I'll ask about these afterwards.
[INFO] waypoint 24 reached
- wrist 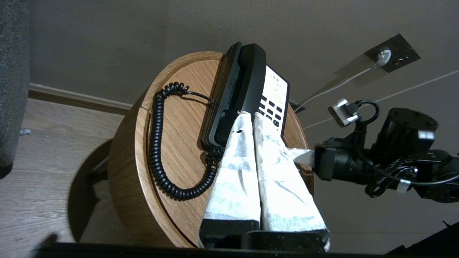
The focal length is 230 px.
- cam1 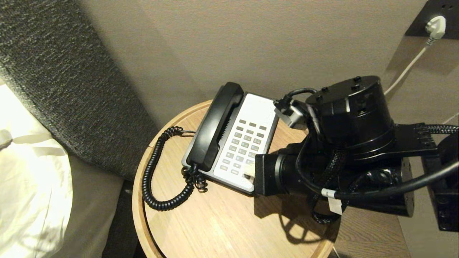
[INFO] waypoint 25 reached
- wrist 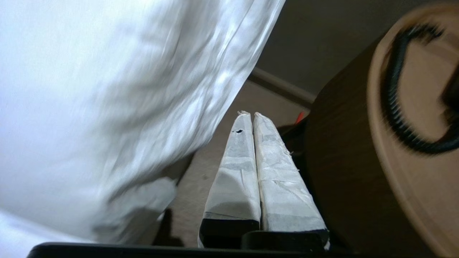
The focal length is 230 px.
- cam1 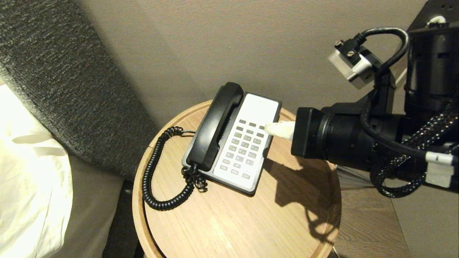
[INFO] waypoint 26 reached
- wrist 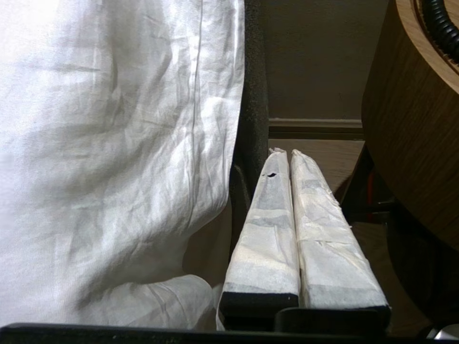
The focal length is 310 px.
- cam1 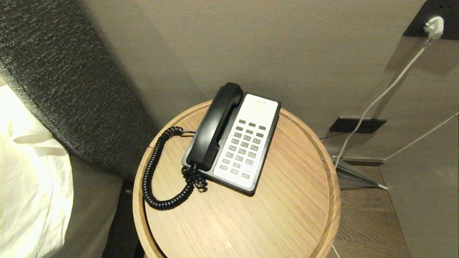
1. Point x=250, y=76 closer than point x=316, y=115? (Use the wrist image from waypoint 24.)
Yes.
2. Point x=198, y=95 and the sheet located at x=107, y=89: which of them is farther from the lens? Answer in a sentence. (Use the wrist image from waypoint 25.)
Point x=198, y=95 is further.
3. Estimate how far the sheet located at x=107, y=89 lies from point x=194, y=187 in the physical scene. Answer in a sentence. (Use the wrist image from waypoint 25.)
My estimate is 24.5 in.
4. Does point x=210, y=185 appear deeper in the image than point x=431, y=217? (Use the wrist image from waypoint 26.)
No.
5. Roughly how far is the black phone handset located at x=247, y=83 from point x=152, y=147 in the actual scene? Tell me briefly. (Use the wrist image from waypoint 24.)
Straight line: 7.2 in.
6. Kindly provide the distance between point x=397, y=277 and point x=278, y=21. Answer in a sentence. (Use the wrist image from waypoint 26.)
I'd say 24.6 in.
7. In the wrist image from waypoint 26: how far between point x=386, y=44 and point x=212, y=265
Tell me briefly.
About 12.1 in apart.
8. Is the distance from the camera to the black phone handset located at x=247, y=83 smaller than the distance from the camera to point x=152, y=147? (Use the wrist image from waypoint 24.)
No.
